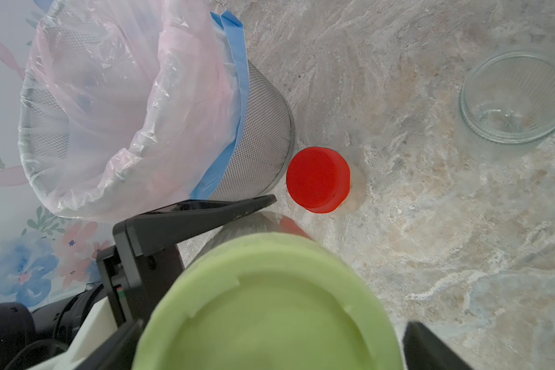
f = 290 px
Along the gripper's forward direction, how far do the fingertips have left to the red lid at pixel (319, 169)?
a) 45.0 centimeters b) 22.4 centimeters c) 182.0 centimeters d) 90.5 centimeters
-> b) 22.4 centimeters
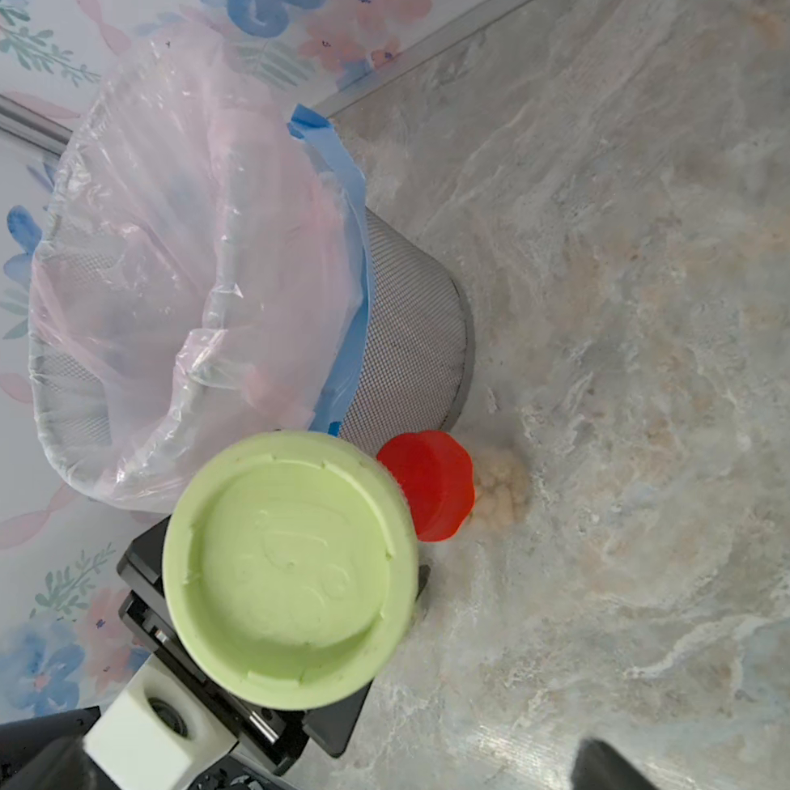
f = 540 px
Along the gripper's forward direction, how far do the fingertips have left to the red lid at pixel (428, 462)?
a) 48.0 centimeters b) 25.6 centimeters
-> b) 25.6 centimeters
